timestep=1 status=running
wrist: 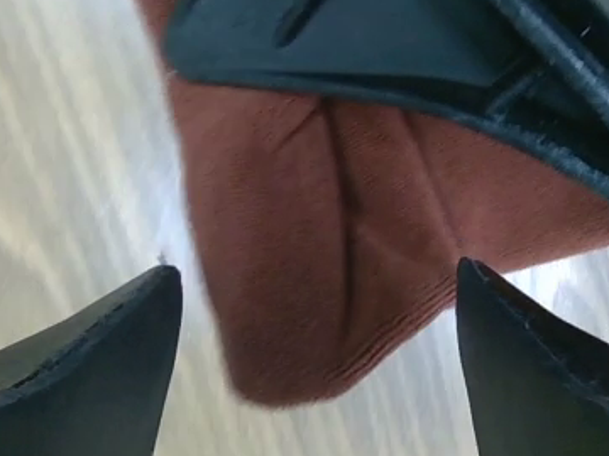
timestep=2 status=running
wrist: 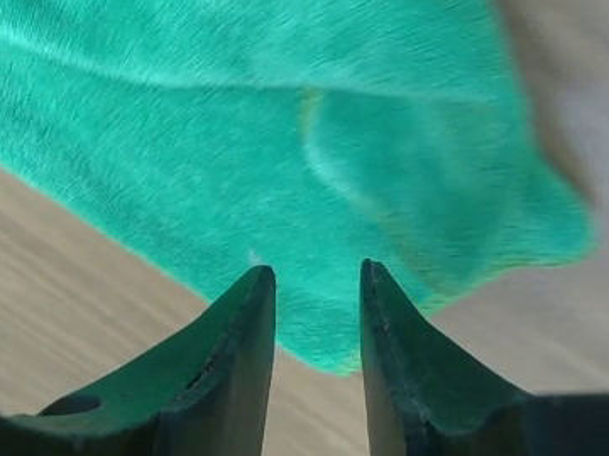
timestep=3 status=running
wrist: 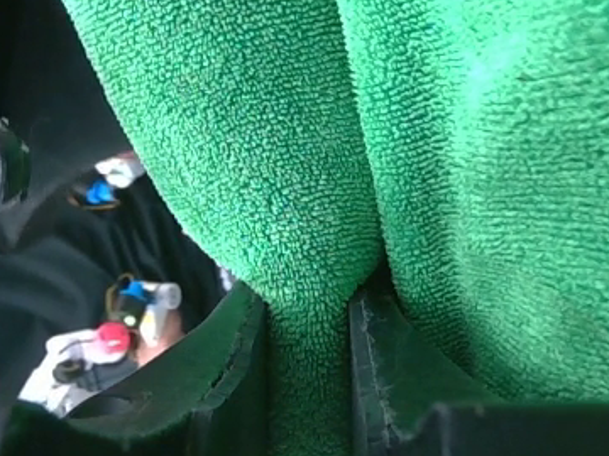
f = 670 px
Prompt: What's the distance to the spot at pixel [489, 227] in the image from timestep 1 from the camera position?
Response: 18.6 cm

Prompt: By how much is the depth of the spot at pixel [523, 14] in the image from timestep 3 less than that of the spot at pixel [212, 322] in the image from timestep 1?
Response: 13.0 cm

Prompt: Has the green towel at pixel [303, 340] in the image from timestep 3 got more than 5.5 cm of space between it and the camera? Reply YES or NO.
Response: YES

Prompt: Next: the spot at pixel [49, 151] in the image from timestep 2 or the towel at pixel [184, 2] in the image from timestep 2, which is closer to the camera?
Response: the towel at pixel [184, 2] in the image from timestep 2

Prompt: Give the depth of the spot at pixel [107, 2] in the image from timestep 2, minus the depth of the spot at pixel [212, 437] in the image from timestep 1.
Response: -6.3 cm

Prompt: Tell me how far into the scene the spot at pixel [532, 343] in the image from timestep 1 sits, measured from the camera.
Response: 9.4 cm

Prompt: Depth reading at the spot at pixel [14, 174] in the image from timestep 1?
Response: 20.2 cm

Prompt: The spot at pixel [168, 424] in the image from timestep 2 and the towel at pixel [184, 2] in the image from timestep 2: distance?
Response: 11.5 cm

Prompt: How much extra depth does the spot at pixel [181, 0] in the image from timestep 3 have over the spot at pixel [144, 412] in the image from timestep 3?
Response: 3.4 cm

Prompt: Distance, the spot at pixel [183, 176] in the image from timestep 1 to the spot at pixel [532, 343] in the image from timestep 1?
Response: 12.6 cm

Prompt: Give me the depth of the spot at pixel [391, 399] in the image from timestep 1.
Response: 21.8 cm

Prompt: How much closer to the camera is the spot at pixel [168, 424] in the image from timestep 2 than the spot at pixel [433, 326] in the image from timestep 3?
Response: 5.7 cm

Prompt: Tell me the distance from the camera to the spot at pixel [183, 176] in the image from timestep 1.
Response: 19.6 cm

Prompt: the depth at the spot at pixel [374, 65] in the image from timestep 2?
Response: 15.0 cm

